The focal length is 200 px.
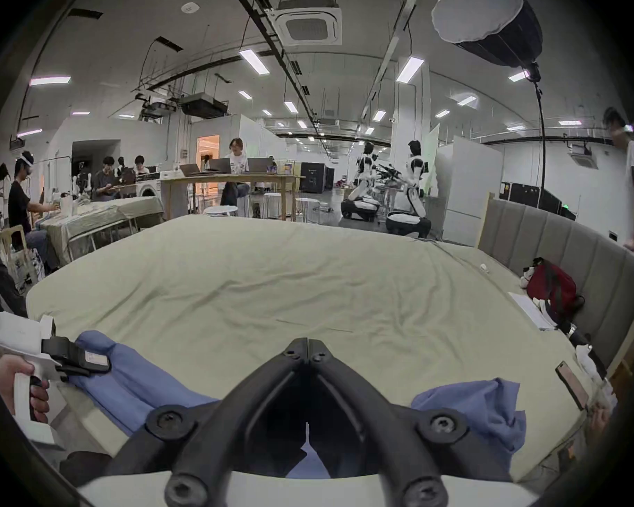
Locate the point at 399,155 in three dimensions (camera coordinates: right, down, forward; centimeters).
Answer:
(243.3, -287.7, 503.1)

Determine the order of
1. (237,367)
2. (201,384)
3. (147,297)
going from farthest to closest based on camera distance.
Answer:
(147,297)
(237,367)
(201,384)

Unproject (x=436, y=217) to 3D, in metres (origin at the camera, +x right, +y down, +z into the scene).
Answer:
(2.094, -0.630, 3.015)

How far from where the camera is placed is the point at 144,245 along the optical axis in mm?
619

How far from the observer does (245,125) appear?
5.873 metres

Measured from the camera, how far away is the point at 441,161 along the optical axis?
281.4cm

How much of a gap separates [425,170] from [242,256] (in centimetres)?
296.7

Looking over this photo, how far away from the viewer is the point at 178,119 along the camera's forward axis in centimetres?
487.6

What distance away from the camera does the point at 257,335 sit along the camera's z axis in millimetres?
315

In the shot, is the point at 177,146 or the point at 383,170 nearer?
the point at 383,170

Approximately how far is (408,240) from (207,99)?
23.234 ft

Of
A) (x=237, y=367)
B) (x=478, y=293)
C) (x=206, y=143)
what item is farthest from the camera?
(x=206, y=143)

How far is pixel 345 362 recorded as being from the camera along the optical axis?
28.2 cm

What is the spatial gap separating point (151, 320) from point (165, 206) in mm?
2408

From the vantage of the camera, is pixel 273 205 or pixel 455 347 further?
pixel 273 205

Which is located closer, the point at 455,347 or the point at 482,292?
the point at 455,347

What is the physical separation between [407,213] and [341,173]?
18.404 feet

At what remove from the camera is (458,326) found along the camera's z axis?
0.359 metres

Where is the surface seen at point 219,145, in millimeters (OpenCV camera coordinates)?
(-3504, -3934, 5884)

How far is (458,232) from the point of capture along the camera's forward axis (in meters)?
2.697

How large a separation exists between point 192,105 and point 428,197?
7.204m

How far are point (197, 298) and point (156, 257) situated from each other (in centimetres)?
33.8

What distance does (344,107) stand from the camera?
23.443 feet
